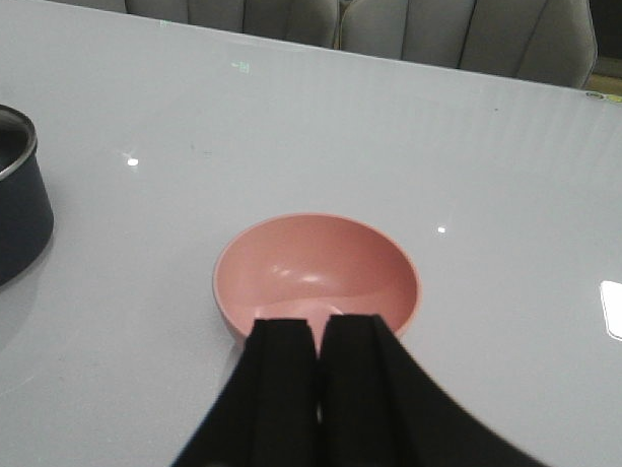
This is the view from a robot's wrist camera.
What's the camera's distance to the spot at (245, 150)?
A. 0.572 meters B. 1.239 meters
A. 0.572 meters
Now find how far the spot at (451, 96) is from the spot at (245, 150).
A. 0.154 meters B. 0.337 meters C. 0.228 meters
B. 0.337 meters
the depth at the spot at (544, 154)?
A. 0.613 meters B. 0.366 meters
A. 0.613 meters
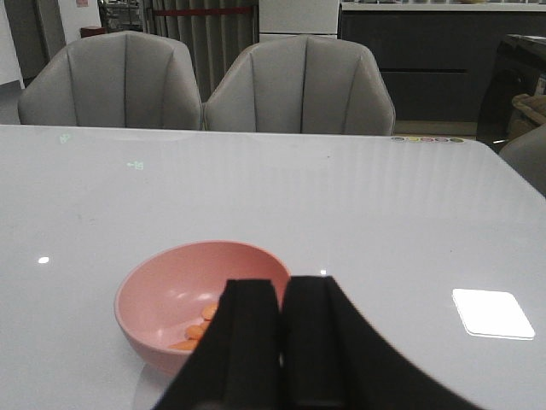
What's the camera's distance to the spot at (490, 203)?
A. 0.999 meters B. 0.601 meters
B. 0.601 meters
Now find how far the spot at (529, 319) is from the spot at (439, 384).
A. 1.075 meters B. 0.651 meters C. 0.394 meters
C. 0.394 meters
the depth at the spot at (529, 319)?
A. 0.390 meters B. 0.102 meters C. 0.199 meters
A. 0.390 meters
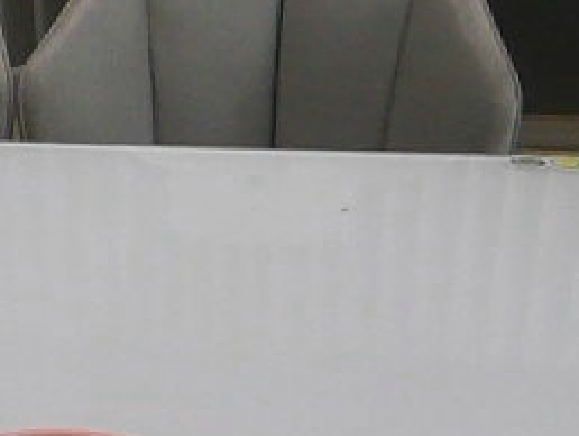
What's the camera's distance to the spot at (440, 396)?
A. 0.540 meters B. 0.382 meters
A. 0.540 meters
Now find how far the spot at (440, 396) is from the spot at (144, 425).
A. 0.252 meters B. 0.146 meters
B. 0.146 meters
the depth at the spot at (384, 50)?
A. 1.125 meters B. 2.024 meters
A. 1.125 meters
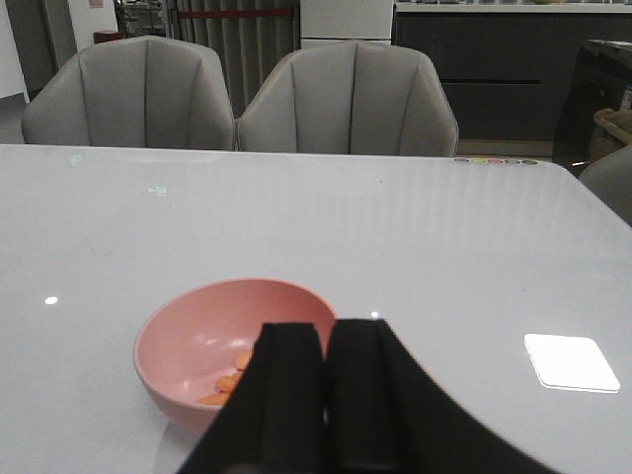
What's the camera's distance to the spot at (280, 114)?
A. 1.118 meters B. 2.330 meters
A. 1.118 meters
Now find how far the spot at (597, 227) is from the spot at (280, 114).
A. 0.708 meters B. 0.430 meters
A. 0.708 meters
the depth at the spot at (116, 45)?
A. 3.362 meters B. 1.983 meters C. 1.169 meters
C. 1.169 meters
